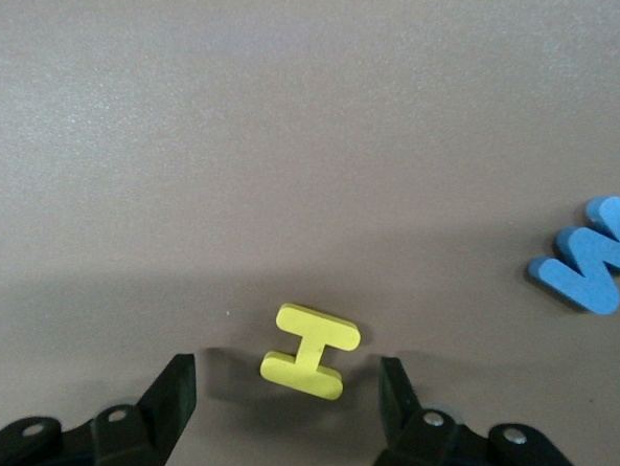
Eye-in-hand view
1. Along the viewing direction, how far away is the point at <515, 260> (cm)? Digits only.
15.2
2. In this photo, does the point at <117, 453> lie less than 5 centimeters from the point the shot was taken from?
No
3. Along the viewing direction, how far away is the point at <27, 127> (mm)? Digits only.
151
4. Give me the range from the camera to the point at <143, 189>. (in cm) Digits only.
15.3
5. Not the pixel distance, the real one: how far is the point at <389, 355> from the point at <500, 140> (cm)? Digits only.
9.1
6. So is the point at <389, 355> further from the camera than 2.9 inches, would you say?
Yes
